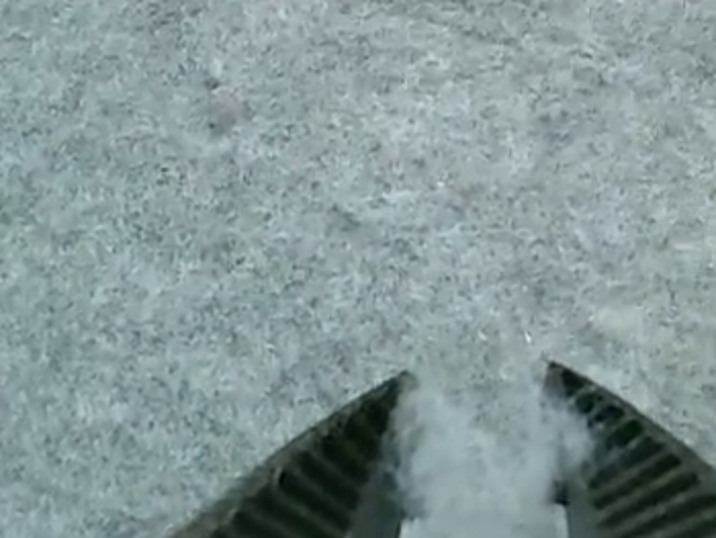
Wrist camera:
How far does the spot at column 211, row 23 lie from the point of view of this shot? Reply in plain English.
Measured from the camera, the spot at column 211, row 23 is 23.6 centimetres away.
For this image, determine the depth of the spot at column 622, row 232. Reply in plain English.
Measured from the camera, the spot at column 622, row 232 is 18.4 centimetres away.
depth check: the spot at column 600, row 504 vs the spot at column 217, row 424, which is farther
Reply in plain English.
Of the spot at column 600, row 504 and the spot at column 217, row 424, the more distant from the viewpoint is the spot at column 217, row 424.
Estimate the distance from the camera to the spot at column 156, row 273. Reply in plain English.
Measured from the camera, the spot at column 156, row 273 is 20.9 centimetres away.
